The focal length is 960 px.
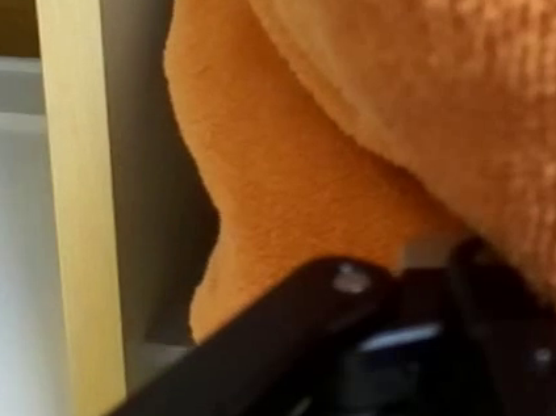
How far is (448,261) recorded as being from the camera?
0.133 meters

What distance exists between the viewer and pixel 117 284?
1.440ft

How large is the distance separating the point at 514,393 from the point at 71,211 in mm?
353

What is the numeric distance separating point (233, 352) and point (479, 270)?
0.035 metres

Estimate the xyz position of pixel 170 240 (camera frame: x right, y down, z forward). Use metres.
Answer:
(-0.053, 0.016, 0.494)

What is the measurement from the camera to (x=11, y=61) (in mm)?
1239

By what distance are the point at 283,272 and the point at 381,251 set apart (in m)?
0.018

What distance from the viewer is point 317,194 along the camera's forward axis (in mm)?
147

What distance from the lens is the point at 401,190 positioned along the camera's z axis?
140mm

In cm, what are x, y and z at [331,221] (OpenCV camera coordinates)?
(0.8, 0.2, 14.7)

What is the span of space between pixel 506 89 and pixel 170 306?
16.04 inches

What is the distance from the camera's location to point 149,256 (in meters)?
0.469

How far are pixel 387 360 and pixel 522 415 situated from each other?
0.030m

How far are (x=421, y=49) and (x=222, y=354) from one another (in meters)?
0.040

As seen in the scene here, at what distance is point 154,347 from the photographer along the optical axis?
1.546 ft

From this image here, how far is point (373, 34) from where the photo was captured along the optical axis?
104 mm

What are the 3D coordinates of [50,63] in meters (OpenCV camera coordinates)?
(-0.091, -0.059, 0.400)

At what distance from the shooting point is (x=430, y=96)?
10.7 cm
